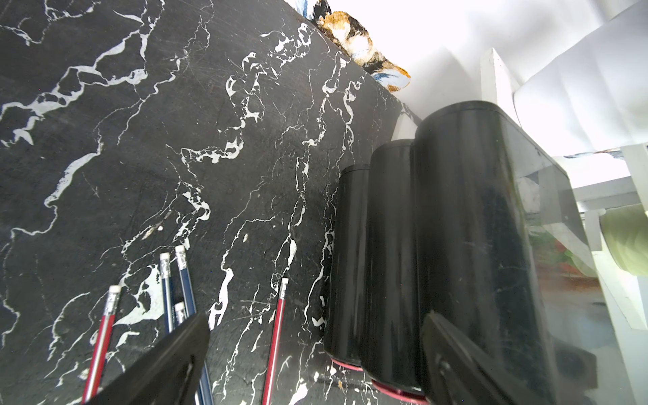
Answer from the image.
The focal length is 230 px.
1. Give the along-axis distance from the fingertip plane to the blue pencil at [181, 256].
9.2 centimetres
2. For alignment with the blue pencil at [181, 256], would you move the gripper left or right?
left
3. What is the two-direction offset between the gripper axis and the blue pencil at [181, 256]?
left: 11.8 centimetres and down: 4.3 centimetres
